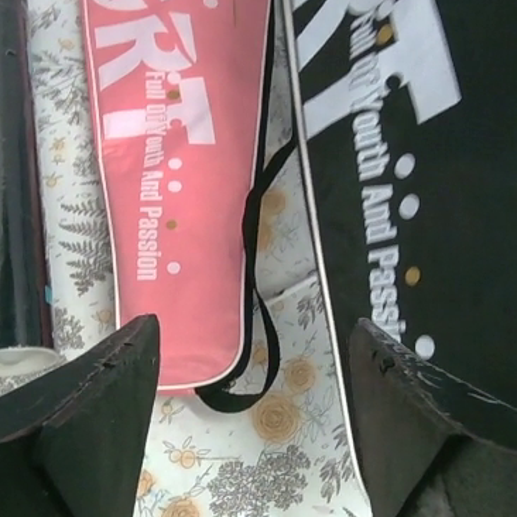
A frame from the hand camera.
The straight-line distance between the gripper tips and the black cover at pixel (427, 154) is 192 millimeters.
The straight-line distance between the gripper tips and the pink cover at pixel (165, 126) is 398 millimeters.
